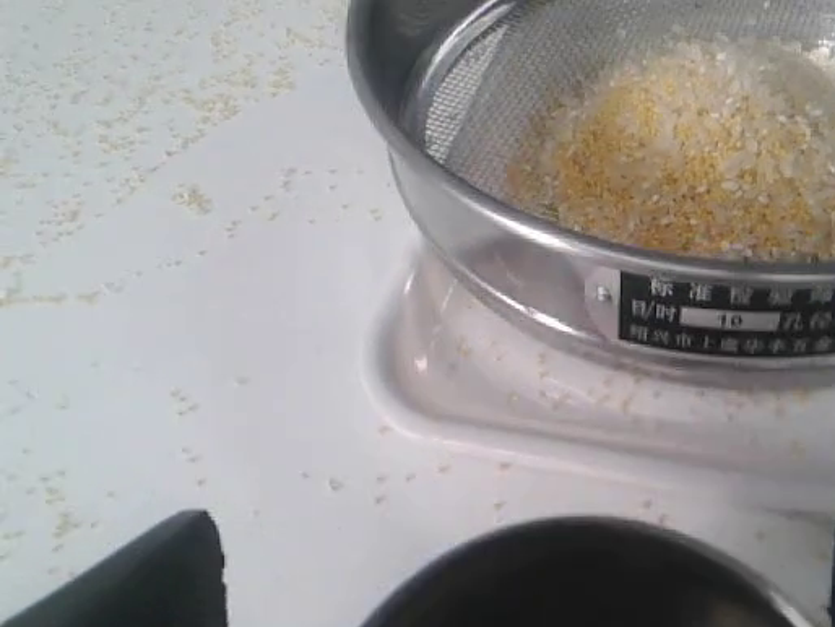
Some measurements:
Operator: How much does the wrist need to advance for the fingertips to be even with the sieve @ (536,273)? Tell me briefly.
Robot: Estimated 2.8 inches.
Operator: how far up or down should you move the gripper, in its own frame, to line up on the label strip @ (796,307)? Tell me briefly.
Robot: The gripper should go 0.9 inches up.
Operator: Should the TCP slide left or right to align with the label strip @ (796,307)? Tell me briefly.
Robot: Right, that's it.
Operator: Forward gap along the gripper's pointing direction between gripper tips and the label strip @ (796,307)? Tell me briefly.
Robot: 2.2 inches ahead.
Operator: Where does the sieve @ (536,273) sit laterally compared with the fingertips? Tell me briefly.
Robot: 0.1 inches right.
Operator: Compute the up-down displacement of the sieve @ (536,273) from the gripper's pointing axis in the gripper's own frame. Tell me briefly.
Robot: Target offset 1.0 inches up.
